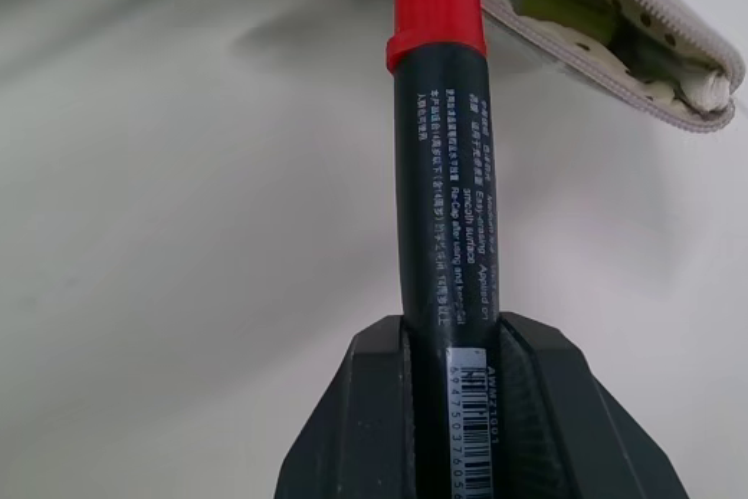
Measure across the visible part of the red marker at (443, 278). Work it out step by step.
True span ≈ 1.5 cm
Edge pixels: (401, 281), (497, 275)
Span in the image = sqrt((497 - 401)^2 + (281 - 275)^2) = 96 px
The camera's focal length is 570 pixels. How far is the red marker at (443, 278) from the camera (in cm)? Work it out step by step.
Depth = focal length * true span / span in the image = 570 * 1.5 / 96 = 8.9 cm
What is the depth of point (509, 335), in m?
0.08
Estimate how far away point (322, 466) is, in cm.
6.3
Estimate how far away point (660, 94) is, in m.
0.15
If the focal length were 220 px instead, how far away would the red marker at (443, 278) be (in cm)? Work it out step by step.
Depth = focal length * true span / span in the image = 220 * 1.5 / 96 = 3.4 cm
